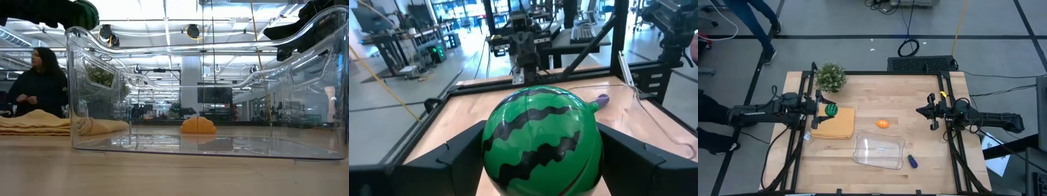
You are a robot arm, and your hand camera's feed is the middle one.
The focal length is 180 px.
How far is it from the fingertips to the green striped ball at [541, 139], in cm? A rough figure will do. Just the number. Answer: 4
